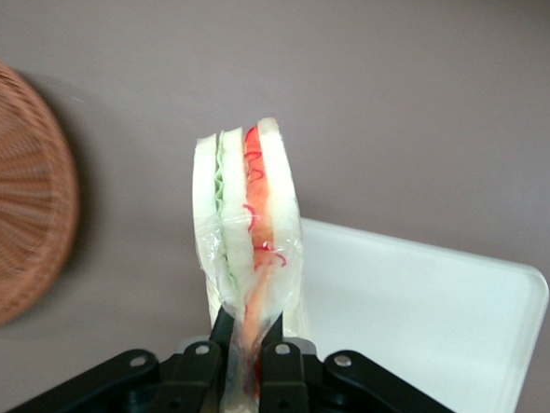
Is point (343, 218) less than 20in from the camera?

Yes.

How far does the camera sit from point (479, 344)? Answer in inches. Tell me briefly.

17.3in.

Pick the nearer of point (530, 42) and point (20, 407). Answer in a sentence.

Point (20, 407) is the nearer one.

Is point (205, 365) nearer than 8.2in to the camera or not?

Yes.

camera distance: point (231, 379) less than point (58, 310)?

Yes.

